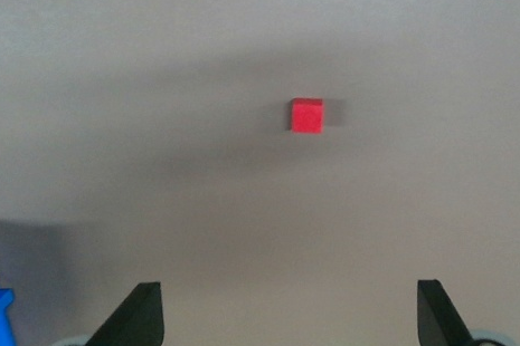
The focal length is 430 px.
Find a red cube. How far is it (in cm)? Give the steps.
Location: (308, 111)
Endpoints: (306, 132), (308, 98)
Apparent span = √((308 - 306)² + (132 - 98)²) = 34 px
True span ≈ 4.0 cm
Depth = focal length × true span / apparent span = 430 × 4.0 / 34 = 50.6 cm
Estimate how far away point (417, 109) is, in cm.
53.9
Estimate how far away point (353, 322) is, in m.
0.629
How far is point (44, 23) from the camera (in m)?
0.510
